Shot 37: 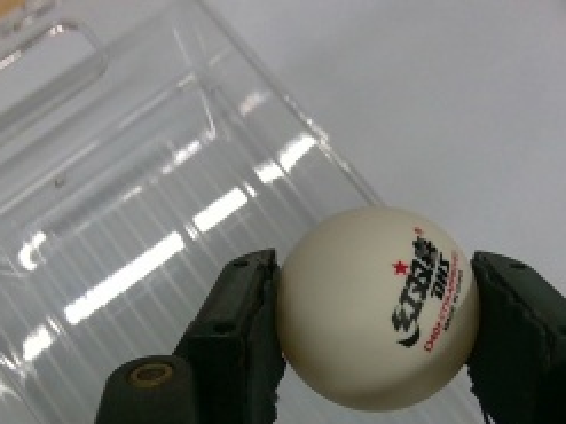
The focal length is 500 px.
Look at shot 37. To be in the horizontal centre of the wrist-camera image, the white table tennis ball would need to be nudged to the left.
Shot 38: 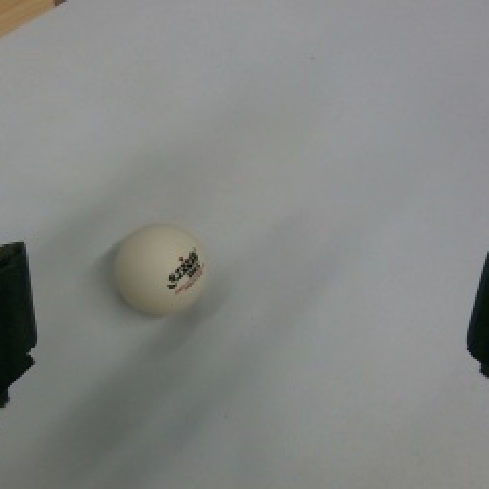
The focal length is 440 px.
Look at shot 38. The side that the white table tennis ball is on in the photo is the left.
